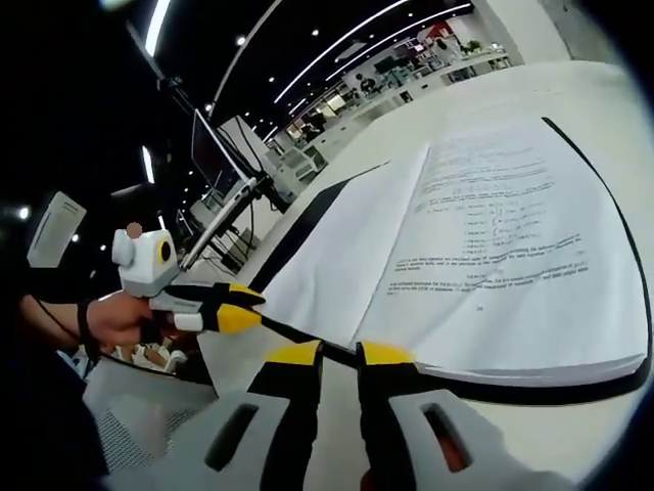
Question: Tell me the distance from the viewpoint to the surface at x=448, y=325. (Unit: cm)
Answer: 9.8 cm

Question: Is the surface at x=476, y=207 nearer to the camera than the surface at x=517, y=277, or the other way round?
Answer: the surface at x=517, y=277

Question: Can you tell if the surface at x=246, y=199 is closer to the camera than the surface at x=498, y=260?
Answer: no

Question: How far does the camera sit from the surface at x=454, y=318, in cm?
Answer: 9.8 cm

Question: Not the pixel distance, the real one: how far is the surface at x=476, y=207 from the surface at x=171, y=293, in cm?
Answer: 33.2 cm

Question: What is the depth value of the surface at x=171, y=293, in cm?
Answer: 20.9 cm

